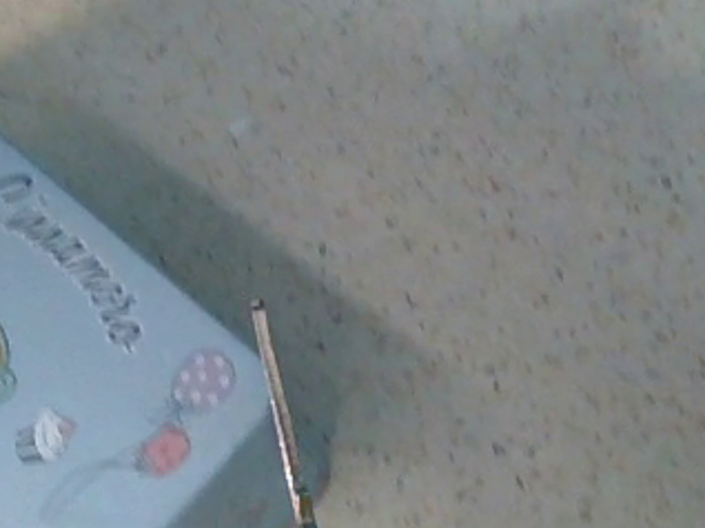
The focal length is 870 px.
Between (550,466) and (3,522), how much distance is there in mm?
158

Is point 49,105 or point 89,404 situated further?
point 49,105

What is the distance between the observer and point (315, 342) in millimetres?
303

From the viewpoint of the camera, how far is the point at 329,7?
1.253 ft

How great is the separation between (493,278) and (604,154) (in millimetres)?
64

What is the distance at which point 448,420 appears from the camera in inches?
11.04

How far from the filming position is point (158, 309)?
0.758 ft

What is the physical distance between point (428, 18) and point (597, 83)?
7.7cm

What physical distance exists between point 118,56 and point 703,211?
0.257m

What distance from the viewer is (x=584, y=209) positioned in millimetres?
309

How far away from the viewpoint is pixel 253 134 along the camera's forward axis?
13.95 inches

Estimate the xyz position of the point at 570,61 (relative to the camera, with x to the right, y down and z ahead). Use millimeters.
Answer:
(85, -79, 342)

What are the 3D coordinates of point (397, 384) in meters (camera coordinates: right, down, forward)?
(0.015, 0.040, 0.290)

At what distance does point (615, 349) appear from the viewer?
0.282 meters

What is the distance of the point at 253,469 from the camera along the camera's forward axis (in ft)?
0.714

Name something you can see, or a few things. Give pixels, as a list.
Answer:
- key [282, 407]

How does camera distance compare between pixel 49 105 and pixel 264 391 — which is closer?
pixel 264 391

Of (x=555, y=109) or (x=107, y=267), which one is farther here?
(x=555, y=109)
